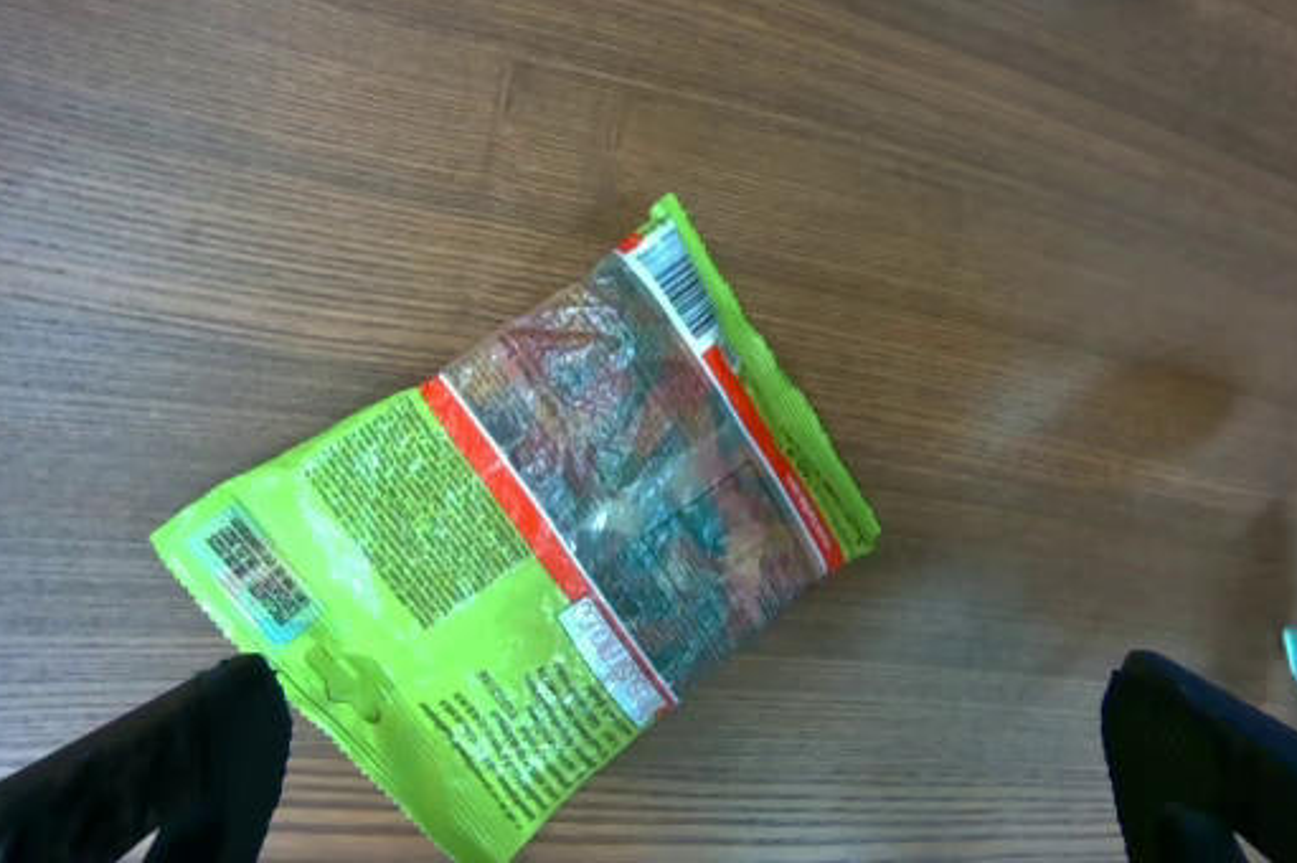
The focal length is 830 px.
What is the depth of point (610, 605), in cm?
25.3
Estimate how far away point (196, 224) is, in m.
0.230
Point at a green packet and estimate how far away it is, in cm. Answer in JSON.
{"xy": [526, 544], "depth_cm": 24.8}
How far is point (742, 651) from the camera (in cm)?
29.1
